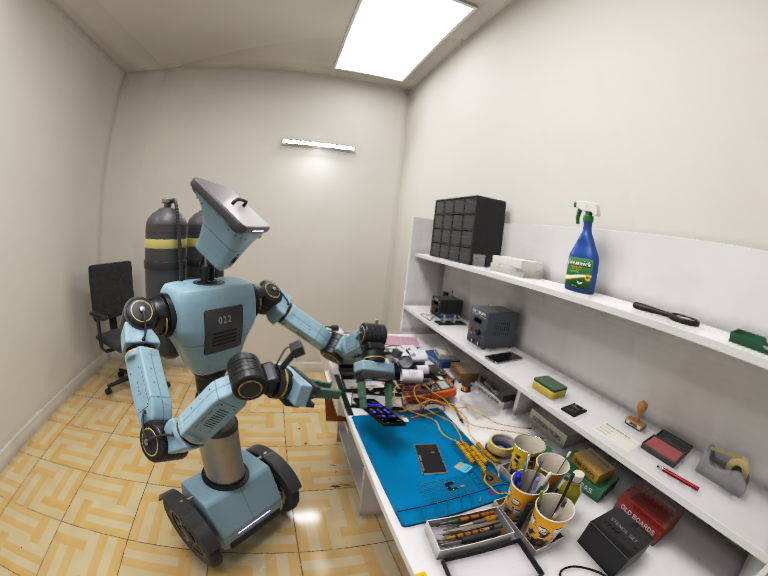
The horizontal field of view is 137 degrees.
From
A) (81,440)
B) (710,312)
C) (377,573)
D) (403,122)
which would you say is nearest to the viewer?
(710,312)

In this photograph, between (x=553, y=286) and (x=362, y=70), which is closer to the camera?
(x=553, y=286)

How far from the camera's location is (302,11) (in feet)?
4.70

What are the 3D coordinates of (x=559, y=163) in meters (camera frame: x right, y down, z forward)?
(0.674, -0.478, 1.048)

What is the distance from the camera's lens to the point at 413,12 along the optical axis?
1.39 m

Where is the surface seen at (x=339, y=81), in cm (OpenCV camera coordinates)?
(-39.2, -182.0, 242.1)

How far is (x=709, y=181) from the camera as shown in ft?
1.62

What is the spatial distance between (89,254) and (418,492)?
9.715 feet

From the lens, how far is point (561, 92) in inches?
38.76

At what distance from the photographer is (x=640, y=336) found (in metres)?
0.69

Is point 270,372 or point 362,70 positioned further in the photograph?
point 362,70

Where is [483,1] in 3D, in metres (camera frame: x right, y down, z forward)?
(0.545, -1.568, 1.209)

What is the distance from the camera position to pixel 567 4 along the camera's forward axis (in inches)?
32.51

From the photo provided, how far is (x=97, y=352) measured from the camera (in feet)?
6.70

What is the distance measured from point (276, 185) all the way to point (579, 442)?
2.61m

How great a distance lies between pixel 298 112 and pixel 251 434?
8.201 feet

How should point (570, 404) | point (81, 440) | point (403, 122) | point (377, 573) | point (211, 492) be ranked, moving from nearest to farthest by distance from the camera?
point (570, 404), point (211, 492), point (377, 573), point (81, 440), point (403, 122)

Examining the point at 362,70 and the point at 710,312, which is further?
the point at 362,70

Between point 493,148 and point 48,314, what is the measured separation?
3024mm

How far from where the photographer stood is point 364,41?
176.9cm

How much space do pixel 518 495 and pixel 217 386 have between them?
0.63m

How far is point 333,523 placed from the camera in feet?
4.00

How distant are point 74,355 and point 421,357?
8.667 feet
